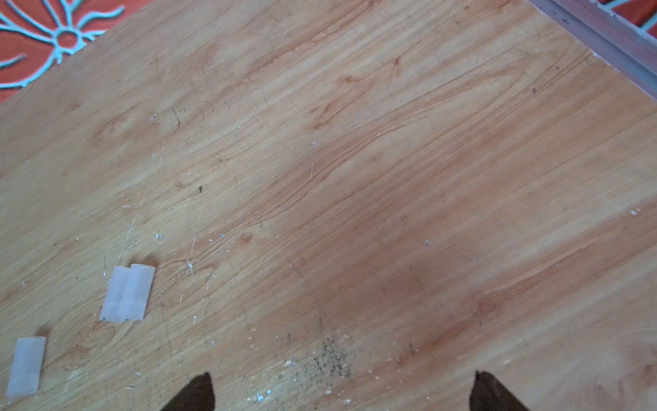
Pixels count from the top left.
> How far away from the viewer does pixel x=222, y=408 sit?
Approx. 7.3 inches.
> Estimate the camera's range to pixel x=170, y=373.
Approx. 8.1 inches.
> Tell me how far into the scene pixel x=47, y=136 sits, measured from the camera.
Approx. 13.8 inches.
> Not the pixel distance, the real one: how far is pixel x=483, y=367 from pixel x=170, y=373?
Approx. 7.6 inches.
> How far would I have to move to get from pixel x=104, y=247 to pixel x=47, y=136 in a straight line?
Approx. 7.0 inches.
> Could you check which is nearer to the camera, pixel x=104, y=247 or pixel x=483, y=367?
Pixel x=483, y=367.
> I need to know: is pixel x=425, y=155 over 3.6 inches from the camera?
Yep.
